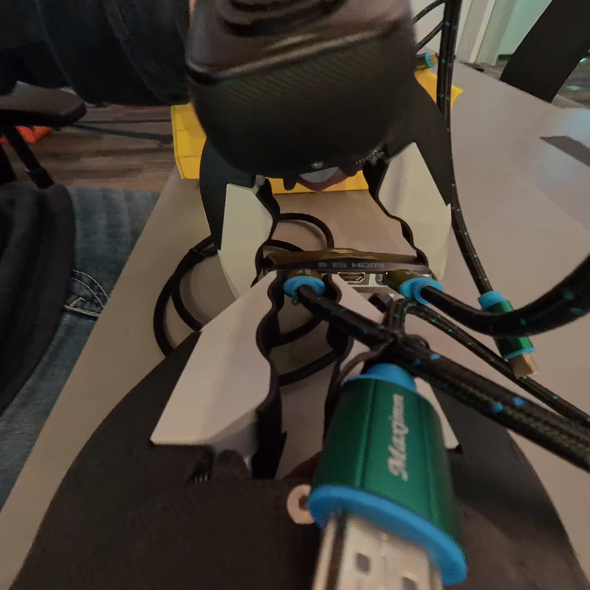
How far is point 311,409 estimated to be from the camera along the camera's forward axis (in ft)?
0.583

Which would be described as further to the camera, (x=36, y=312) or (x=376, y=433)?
(x=36, y=312)

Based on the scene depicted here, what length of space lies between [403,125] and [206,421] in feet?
0.467

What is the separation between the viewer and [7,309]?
21.7 cm

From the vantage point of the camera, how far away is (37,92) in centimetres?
37.8

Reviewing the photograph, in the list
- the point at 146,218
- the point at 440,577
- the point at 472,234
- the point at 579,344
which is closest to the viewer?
the point at 440,577

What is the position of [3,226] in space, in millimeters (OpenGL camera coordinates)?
(-255, 59, -267)

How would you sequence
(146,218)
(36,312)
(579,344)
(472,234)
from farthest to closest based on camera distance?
(146,218) > (472,234) > (36,312) > (579,344)

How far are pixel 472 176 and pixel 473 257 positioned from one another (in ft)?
0.991

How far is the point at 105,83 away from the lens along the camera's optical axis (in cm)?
23.3

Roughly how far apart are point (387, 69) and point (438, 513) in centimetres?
7.3

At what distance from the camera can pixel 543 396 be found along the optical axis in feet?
0.431

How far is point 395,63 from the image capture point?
0.167 ft

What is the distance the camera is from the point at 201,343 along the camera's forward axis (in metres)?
0.090

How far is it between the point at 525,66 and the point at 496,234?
3.749 feet

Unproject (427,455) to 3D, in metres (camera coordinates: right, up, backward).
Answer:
(0.023, -0.028, -0.050)

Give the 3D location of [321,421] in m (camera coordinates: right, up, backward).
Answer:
(0.016, -0.077, -0.173)

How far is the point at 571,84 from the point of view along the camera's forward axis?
328.8cm

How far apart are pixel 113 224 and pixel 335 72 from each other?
35.9 cm

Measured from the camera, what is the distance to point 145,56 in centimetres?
20.4

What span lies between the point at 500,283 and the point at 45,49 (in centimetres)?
40.2

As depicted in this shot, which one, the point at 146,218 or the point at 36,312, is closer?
the point at 36,312
